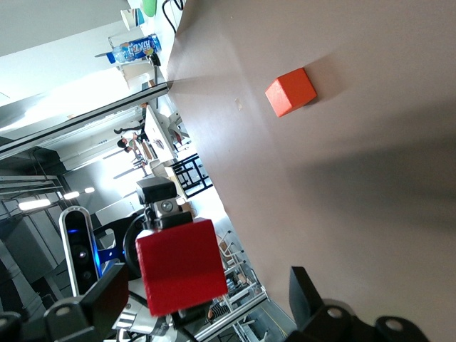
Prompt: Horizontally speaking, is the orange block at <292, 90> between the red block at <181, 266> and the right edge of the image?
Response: yes

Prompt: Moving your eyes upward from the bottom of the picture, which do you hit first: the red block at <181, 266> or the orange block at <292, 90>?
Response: the red block

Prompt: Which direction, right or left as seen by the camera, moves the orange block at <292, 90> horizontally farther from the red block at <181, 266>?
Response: right

